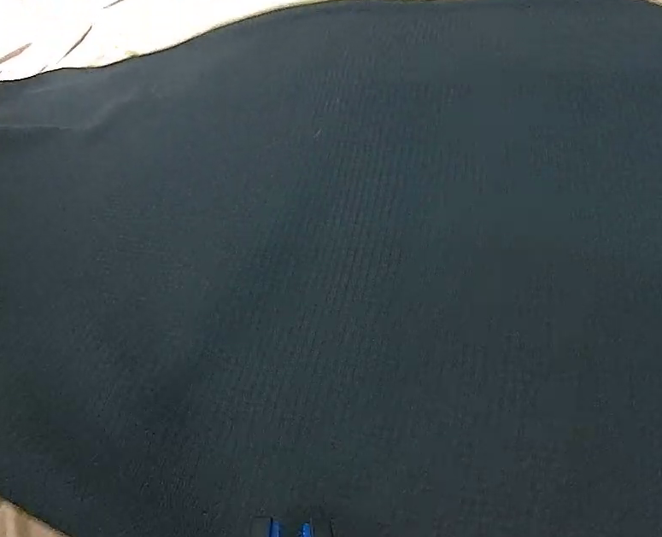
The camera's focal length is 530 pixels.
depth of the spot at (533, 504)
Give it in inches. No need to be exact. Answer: 5 inches
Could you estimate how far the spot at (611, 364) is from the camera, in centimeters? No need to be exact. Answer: 13 centimeters
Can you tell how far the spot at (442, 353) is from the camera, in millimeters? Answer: 140 millimeters
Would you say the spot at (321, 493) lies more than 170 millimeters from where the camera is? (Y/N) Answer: N
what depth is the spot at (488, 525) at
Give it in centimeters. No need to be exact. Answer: 11 centimeters
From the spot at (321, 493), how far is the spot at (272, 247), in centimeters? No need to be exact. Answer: 8 centimeters
